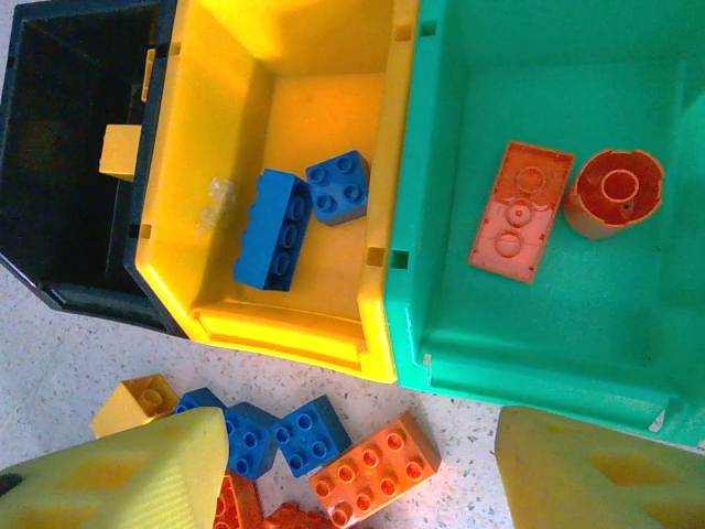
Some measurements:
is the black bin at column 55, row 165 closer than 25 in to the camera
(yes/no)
Yes.

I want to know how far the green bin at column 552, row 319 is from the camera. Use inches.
It's about 8.3 in away.

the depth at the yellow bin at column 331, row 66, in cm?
It's roughly 25.0 cm from the lens.

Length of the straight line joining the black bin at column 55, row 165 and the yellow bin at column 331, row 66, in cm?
That's roughly 18.4 cm.

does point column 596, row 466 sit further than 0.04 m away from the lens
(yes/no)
Yes.

